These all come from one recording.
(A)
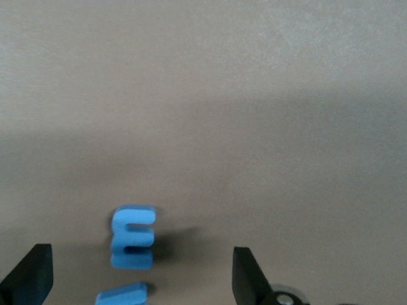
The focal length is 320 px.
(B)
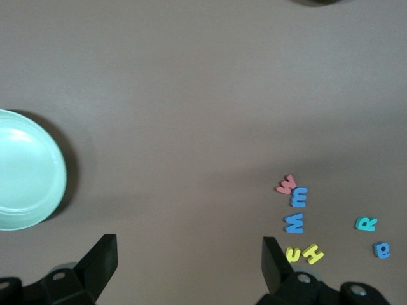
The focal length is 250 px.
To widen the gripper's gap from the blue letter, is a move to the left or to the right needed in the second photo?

Left

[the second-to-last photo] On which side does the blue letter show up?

Left

